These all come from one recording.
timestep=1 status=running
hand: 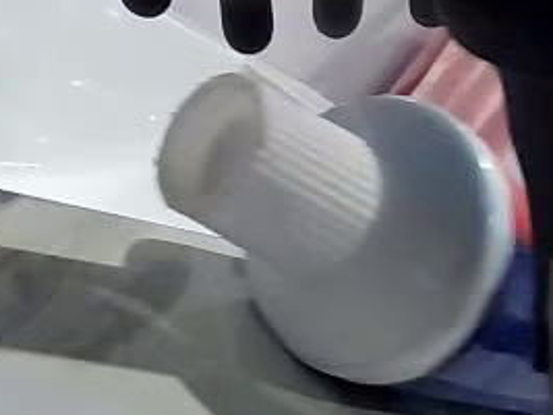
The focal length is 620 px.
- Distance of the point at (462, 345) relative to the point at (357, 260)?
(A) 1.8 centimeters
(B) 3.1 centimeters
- (B)
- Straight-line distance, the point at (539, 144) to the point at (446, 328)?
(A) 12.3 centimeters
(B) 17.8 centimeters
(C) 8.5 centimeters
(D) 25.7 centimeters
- (C)
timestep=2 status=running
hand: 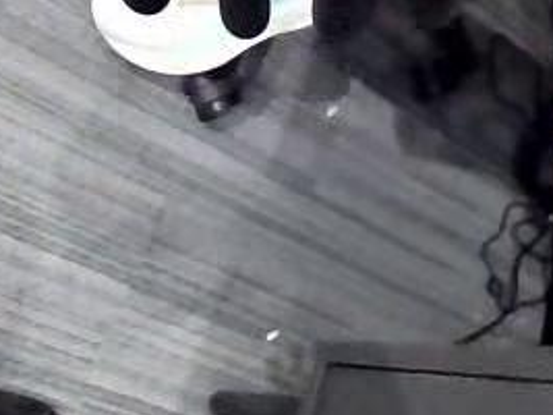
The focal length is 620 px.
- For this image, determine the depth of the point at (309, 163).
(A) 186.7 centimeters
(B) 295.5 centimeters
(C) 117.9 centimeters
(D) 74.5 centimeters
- (D)
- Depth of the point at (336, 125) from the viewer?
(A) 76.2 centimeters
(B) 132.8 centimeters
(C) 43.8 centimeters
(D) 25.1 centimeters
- (A)
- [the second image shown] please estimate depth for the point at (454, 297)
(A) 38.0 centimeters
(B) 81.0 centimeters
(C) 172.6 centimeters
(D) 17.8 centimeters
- (B)
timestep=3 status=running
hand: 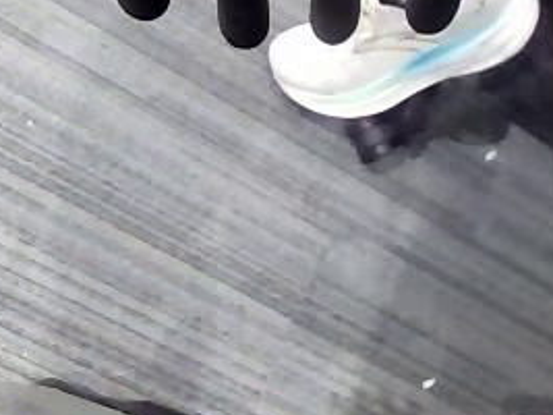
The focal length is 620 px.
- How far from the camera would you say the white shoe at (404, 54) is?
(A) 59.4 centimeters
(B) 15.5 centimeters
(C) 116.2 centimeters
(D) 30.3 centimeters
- (A)
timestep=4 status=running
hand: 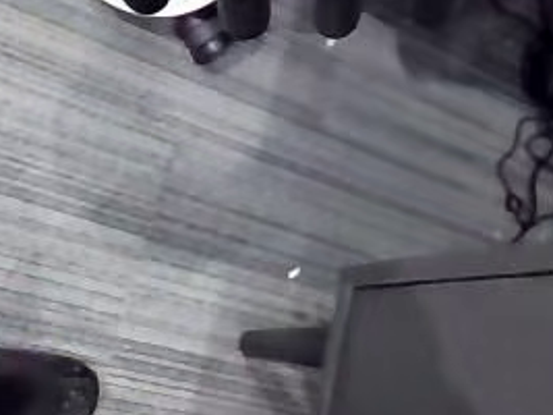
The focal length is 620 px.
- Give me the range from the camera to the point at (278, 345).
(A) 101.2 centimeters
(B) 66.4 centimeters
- (B)
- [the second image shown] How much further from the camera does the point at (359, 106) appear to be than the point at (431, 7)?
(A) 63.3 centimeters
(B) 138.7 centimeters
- (A)
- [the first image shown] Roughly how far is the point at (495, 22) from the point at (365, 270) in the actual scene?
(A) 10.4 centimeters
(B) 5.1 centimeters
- (A)
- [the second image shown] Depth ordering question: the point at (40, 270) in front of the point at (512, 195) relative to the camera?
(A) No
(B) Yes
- (B)
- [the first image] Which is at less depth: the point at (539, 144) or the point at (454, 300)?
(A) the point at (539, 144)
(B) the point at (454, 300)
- (A)
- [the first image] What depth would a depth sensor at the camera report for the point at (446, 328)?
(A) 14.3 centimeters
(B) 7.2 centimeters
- (A)
